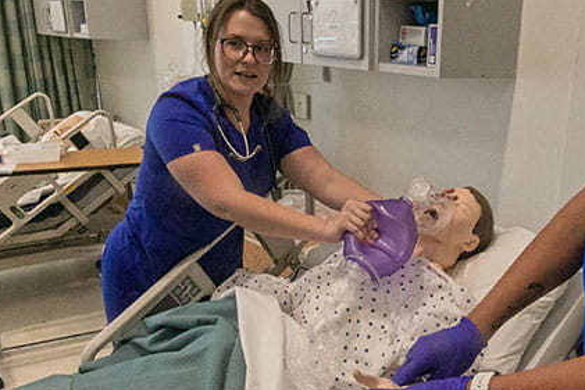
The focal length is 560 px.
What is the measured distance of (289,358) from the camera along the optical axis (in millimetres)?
1339

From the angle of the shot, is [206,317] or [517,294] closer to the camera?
[517,294]

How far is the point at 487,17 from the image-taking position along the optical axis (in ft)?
6.01

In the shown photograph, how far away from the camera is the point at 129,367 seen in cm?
135

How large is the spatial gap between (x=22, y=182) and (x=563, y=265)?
2.87 m

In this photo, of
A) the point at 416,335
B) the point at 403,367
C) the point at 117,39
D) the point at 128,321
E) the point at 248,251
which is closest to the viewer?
the point at 403,367

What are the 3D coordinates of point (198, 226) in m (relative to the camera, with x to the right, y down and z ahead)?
(-0.26, 0.09, 1.79)

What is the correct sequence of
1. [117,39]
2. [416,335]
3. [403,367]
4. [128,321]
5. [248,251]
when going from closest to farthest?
[403,367]
[416,335]
[128,321]
[248,251]
[117,39]

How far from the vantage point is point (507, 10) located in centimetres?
185

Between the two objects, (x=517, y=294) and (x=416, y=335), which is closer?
(x=517, y=294)

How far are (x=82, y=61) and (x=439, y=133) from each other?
3.65 metres

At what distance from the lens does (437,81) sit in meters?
2.27

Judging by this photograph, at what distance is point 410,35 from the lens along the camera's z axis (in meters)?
2.03

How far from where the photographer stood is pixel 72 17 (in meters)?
4.37

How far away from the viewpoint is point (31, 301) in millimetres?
3448

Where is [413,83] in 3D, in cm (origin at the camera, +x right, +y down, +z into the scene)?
(53, -48, 238)

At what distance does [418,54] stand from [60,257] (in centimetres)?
247

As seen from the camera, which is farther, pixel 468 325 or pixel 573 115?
pixel 573 115

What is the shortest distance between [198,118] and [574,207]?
3.42 ft

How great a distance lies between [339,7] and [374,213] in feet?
3.31

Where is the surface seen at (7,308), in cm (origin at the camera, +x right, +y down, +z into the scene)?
(-144, 60, 339)

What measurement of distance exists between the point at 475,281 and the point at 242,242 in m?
0.78

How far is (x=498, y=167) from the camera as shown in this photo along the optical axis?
2080 mm
